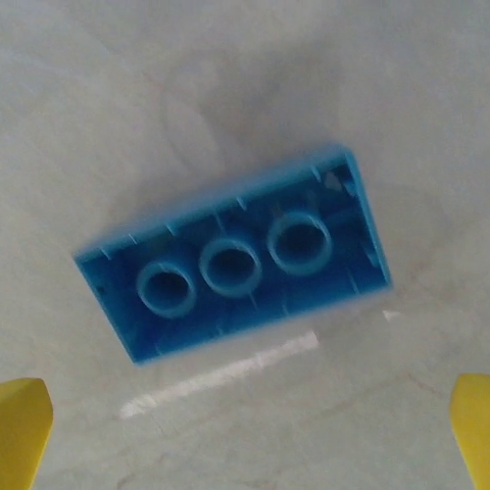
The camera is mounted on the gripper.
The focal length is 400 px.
**Question:** I'm teleoperating. How do I nudge the gripper in its own frame to get to the larger blue brick at (282, 244) (cm)? Tell me briefly.
**Answer:** The fingertips need to go 0.8 centimeters to the right, 3.2 centimeters up and 1.5 centimeters forward.

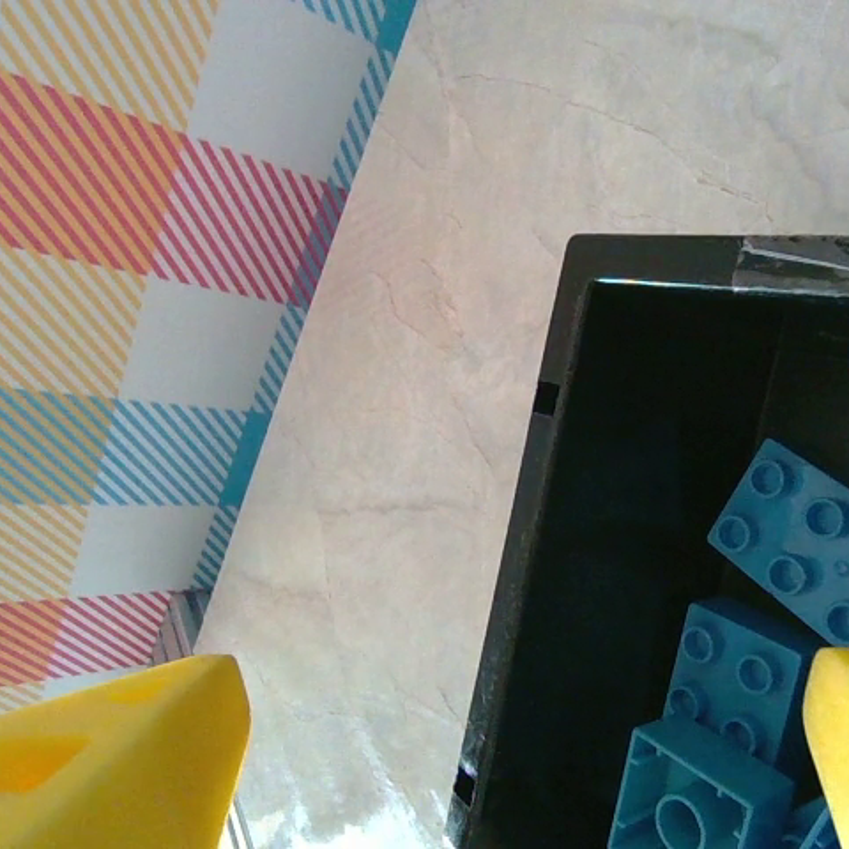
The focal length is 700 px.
**Question:** I'm teleoperating. How do I nudge the gripper in its own frame to get to the smaller blue brick at (692, 791) (cm)? Tell me briefly.
**Answer:** The fingertips need to go 3.8 centimeters to the right, 6.8 centimeters down and 3.4 centimeters forward.

